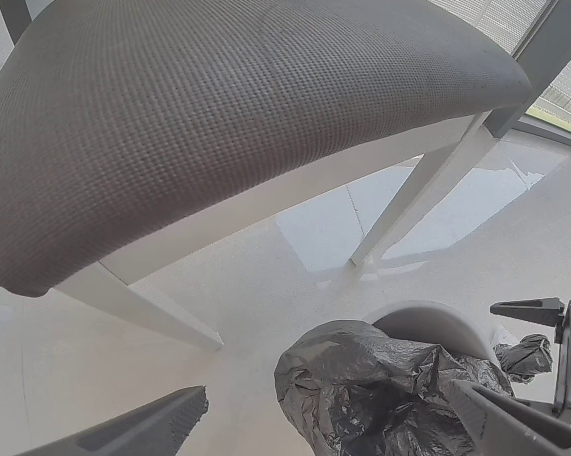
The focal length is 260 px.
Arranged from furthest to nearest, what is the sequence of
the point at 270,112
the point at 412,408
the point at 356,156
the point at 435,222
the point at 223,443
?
the point at 435,222 → the point at 223,443 → the point at 412,408 → the point at 356,156 → the point at 270,112

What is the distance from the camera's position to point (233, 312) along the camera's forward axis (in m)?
0.46

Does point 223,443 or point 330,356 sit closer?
point 330,356

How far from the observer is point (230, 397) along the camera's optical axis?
0.39 m

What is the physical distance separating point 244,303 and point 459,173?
0.76 meters

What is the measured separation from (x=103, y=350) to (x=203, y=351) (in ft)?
0.66

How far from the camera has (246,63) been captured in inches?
3.01

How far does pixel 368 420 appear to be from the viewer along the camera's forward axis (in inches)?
9.10

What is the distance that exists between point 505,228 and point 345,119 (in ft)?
2.80

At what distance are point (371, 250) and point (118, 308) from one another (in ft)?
1.37

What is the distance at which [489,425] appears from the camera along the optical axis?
0.05 meters

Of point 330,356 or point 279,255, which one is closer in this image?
point 330,356

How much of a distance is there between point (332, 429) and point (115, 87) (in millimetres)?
270

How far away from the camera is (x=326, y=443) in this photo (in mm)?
184

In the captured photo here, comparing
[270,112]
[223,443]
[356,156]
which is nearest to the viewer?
[270,112]

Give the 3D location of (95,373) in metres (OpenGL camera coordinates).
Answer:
(-0.367, -0.256, -0.383)

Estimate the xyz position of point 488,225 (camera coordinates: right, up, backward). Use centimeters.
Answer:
(59.8, 2.4, -63.1)

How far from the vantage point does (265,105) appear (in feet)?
0.24

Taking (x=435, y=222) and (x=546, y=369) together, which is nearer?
(x=546, y=369)

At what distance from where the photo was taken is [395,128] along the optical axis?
4.06 inches

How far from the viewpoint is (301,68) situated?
0.263 feet

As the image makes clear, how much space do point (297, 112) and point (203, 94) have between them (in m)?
0.03

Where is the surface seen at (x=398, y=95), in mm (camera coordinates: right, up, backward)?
(43, 55, -93)
